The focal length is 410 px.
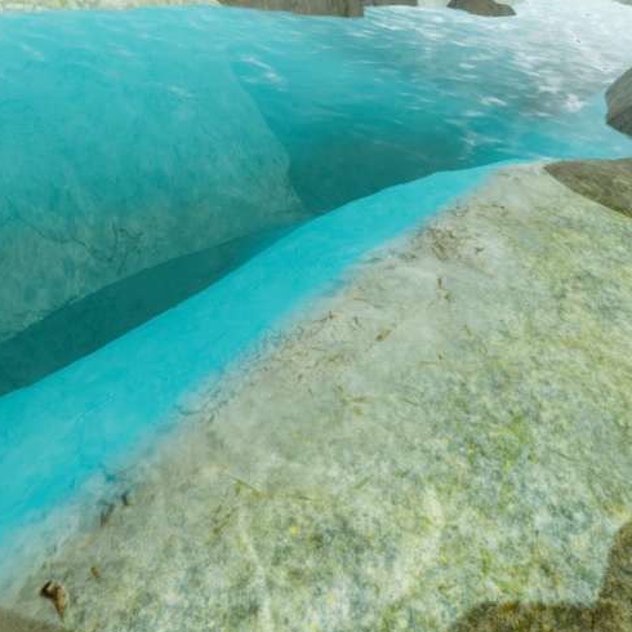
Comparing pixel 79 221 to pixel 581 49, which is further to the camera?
pixel 581 49

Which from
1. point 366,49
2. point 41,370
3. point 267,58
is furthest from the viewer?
point 366,49

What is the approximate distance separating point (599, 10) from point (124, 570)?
4550 cm

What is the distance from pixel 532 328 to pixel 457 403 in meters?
1.94

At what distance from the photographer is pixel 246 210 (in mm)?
14057

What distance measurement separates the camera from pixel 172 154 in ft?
42.7

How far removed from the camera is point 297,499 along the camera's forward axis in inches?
157

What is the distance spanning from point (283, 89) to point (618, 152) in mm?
12096

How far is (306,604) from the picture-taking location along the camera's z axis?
3456 mm

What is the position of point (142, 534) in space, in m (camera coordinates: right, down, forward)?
(-1.50, 1.87, 3.74)

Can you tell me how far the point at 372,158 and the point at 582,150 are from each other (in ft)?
27.4

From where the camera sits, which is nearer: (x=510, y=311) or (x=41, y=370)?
(x=510, y=311)

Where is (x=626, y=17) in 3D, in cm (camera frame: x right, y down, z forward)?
(2498, -2410, 3136)

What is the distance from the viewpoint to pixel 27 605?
3.40 m

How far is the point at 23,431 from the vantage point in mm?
5137

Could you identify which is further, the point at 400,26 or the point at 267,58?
the point at 400,26

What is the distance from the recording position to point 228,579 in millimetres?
3507

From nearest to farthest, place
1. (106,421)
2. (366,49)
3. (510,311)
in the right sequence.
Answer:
(106,421) < (510,311) < (366,49)

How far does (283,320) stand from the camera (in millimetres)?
5818

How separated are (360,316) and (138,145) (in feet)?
34.7

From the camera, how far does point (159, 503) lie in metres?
3.94

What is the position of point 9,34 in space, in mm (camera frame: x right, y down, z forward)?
(-8829, -8130, 11084)

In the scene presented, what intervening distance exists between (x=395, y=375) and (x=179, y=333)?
3.20 m
